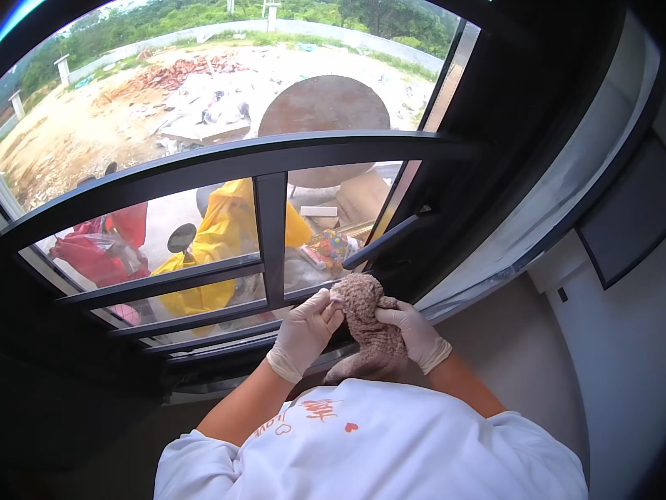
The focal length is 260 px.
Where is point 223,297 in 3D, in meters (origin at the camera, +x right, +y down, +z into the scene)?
(-0.408, 0.179, 0.883)

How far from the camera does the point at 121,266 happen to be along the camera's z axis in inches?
39.60

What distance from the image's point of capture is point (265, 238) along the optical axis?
217 millimetres

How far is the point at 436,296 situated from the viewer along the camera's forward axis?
1.228 meters

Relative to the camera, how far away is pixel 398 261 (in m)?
0.424

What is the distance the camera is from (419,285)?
0.463 meters

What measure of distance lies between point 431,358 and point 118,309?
4.527ft

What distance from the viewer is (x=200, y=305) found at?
81.5 cm

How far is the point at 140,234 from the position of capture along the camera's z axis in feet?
3.837

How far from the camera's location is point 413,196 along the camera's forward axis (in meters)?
0.292

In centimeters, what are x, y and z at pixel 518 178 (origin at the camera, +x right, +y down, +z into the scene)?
(22.3, -8.6, 23.8)

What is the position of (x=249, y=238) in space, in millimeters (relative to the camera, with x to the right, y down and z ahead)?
(-365, -49, 1074)

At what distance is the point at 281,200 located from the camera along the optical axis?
185 millimetres
